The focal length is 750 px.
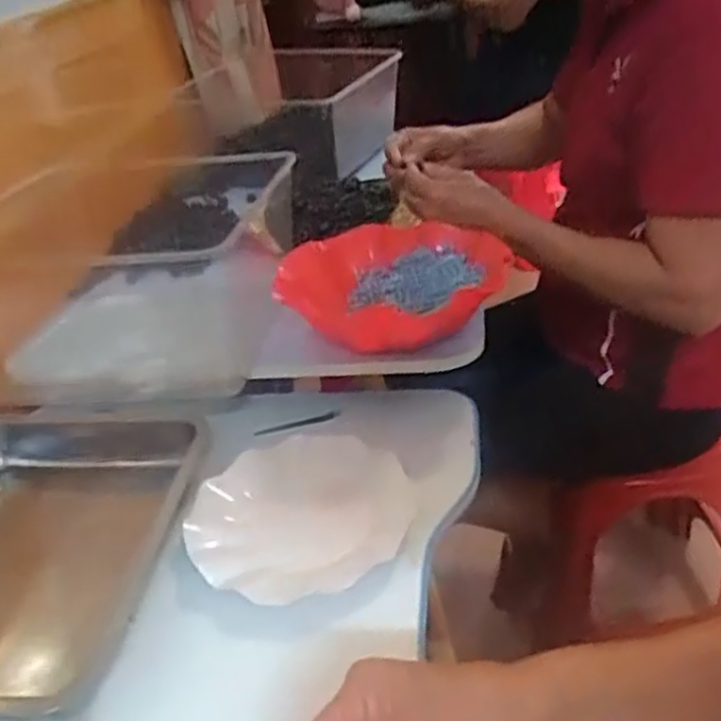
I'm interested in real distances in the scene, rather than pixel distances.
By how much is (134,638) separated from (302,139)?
0.894 meters

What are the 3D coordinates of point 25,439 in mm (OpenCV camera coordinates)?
(-314, 75, 724)

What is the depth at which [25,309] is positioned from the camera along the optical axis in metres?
1.033

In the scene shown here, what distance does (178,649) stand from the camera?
52.3 cm

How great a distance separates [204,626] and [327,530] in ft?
0.400

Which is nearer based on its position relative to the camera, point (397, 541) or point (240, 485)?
point (397, 541)

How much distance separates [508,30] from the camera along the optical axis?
8.800ft

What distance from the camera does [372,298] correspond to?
79.8 centimetres

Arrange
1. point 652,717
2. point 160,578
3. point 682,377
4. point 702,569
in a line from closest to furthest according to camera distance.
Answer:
point 652,717 < point 160,578 < point 682,377 < point 702,569

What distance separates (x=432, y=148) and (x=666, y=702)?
0.818 metres

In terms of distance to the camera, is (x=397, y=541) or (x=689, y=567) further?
(x=689, y=567)

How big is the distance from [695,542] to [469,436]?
90.2 cm

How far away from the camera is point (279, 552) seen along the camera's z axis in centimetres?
59.3

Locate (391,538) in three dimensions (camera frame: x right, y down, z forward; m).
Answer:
(0.024, 0.141, 0.595)

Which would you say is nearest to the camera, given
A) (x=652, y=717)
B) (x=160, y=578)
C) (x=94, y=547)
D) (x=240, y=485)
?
(x=652, y=717)

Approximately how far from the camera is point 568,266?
865 mm

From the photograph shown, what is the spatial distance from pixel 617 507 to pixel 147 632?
2.280 ft

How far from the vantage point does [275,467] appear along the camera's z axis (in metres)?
0.672

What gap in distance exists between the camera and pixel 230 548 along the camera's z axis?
1.956 feet

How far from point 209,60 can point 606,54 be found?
776 mm

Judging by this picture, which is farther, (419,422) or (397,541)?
(419,422)

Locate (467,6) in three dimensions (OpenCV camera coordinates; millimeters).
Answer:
(359, -1182, 2543)

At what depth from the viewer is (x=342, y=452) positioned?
68.8 cm
